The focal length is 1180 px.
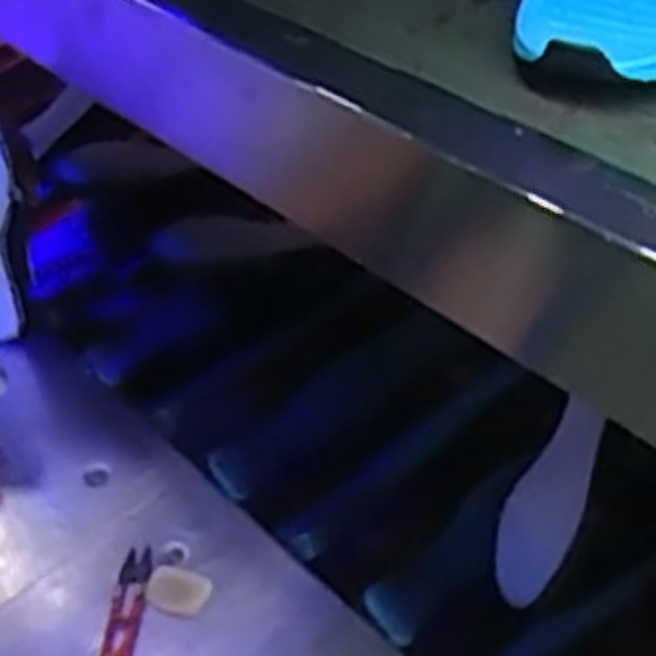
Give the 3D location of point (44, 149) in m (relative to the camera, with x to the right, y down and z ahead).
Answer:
(-0.353, -0.220, 1.448)

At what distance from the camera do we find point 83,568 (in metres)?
0.915

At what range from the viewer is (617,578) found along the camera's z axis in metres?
0.893

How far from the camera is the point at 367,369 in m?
1.087

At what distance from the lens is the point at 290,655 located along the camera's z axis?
84.6 centimetres

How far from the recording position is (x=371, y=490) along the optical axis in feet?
3.322

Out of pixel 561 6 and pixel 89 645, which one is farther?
pixel 89 645

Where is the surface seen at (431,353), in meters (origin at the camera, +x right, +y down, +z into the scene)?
(0.094, 0.022, 1.084)

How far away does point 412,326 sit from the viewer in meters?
1.091

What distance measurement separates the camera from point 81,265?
1.353 m

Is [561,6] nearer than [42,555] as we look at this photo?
Yes

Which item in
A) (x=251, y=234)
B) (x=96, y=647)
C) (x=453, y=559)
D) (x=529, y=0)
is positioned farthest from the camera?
(x=251, y=234)

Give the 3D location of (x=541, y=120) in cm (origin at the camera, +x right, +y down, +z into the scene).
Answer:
(9.9, -9.6, 54.2)

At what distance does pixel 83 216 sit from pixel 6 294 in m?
0.269

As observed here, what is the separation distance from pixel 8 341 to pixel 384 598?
432 millimetres

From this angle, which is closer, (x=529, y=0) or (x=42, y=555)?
(x=529, y=0)

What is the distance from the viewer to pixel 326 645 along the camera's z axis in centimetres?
85.2

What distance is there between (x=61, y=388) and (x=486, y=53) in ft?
2.051

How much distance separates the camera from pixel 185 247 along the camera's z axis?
113.8 centimetres

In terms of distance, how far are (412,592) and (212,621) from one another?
6.19 inches

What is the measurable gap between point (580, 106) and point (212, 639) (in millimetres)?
491

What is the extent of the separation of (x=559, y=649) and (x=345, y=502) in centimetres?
21.2

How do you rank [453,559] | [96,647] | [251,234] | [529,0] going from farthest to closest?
1. [251,234]
2. [453,559]
3. [96,647]
4. [529,0]
